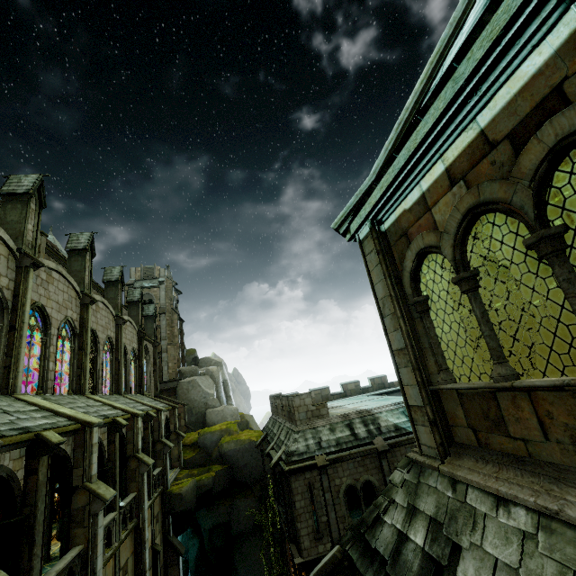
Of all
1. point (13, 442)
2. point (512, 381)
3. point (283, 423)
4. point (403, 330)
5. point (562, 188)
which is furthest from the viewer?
point (283, 423)

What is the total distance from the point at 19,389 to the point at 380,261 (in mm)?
15464

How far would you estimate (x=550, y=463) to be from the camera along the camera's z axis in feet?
8.94

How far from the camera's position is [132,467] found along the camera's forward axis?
1644cm

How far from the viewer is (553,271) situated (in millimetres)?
2529

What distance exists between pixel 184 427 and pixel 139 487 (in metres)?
18.1

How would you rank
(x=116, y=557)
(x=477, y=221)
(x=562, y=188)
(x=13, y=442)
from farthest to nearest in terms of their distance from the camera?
(x=116, y=557)
(x=13, y=442)
(x=477, y=221)
(x=562, y=188)

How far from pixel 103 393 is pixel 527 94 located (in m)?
26.6

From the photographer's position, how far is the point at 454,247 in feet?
11.6

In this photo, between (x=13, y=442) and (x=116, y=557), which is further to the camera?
(x=116, y=557)

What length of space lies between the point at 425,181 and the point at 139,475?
2016 cm

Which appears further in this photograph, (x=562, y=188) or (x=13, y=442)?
(x=13, y=442)

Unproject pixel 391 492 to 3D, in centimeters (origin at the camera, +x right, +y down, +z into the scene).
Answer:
(164, 325, 457)

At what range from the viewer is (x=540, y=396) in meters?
2.75

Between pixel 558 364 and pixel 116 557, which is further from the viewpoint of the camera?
pixel 116 557

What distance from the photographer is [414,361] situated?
4324 mm

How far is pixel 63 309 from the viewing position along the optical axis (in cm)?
1700

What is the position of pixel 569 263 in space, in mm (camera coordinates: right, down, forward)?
(2401, -211, 2459)

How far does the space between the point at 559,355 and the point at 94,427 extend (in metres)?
15.4

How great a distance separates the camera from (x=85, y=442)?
455 inches

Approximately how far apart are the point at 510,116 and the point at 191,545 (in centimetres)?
3562

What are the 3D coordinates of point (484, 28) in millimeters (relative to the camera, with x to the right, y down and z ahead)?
(1784, -2356, 2613)

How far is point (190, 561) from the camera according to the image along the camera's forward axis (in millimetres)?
25297
